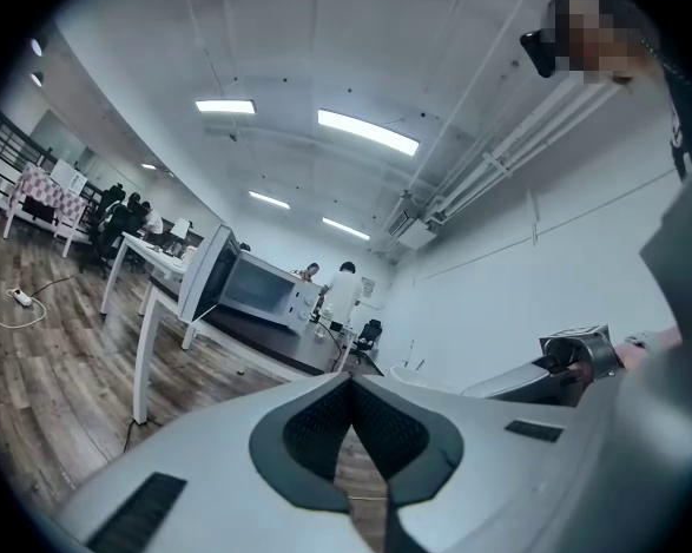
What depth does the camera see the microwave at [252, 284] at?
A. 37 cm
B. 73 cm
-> B.
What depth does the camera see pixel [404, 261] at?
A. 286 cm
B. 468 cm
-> B.
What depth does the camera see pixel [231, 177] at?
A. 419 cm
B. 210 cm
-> A.
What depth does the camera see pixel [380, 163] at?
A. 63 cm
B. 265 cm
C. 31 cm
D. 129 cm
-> B.
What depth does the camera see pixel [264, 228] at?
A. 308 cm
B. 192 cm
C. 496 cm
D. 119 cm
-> C.
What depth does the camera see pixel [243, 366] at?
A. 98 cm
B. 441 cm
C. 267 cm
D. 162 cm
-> D.
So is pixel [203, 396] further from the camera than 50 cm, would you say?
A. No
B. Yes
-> B.
